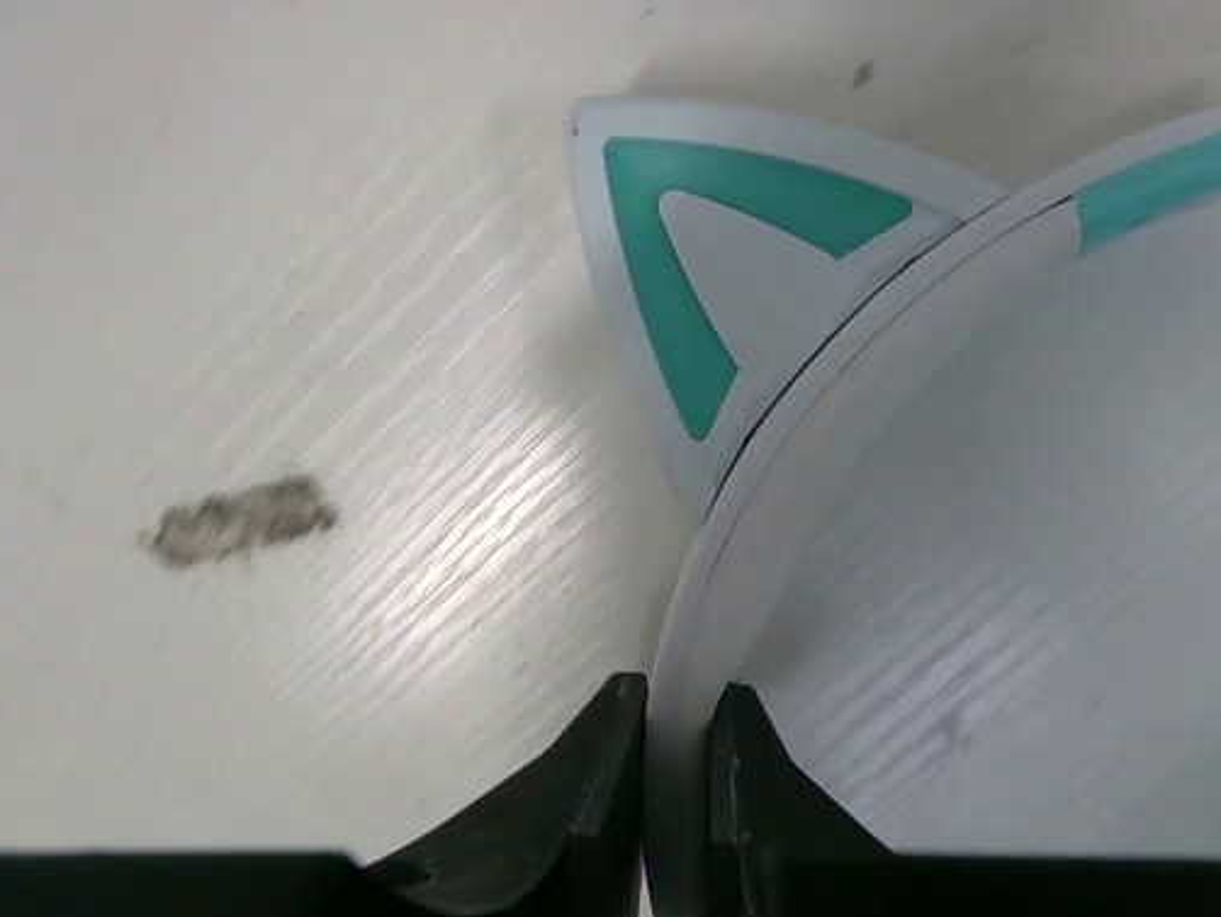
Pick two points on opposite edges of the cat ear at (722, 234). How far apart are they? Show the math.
Physical size ≈ 4.6 cm
Endpoints: (582, 103), (831, 335)
Size in the image = sqrt((831 - 582)^2 + (335 - 103)^2) = 340 px
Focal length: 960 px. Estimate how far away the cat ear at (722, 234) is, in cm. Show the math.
Distance = focal length * physical size / size in the image = 960 * 4.6 / 340 = 13.0 cm
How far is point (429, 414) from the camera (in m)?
0.144
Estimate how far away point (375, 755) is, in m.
0.164
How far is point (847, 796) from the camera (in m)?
0.166
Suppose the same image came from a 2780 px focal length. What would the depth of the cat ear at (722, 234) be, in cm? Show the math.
Distance = focal length * physical size / size in the image = 2780 * 4.6 / 340 = 37.6 cm
